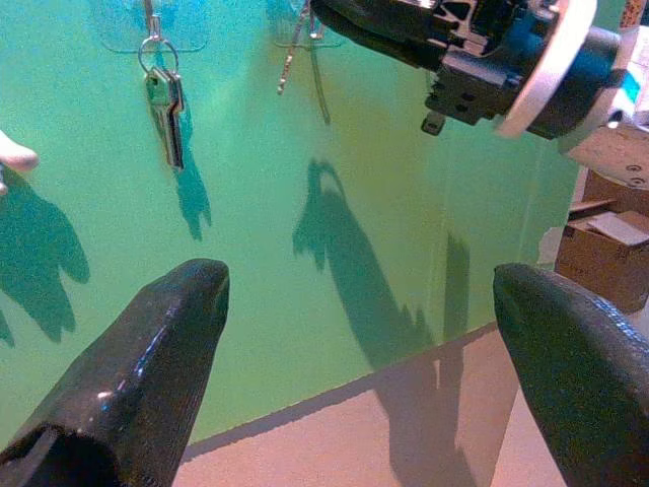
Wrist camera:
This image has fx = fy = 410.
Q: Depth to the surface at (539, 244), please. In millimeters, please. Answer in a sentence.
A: The range from the camera to the surface at (539, 244) is 452 mm.
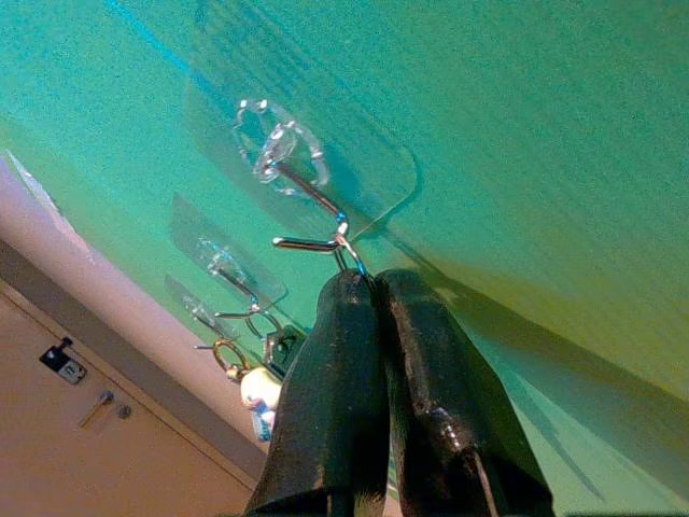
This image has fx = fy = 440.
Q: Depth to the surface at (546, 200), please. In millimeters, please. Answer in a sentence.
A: The range from the camera to the surface at (546, 200) is 68 mm.
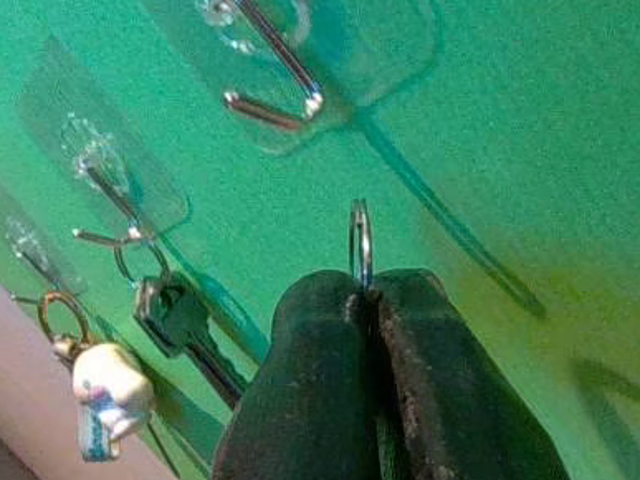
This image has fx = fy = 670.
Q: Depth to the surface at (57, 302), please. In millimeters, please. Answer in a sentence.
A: The range from the camera to the surface at (57, 302) is 279 mm.
